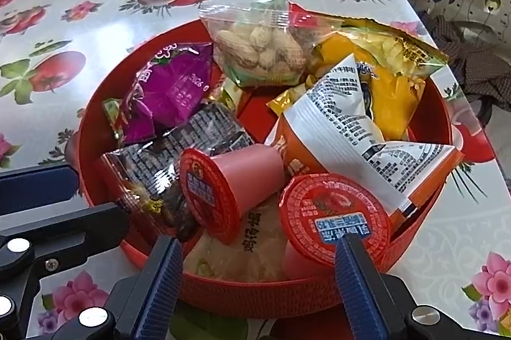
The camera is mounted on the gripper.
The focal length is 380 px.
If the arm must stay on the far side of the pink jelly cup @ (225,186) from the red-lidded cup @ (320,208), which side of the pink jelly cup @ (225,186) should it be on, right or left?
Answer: left
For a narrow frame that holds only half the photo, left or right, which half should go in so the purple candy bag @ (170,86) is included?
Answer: left
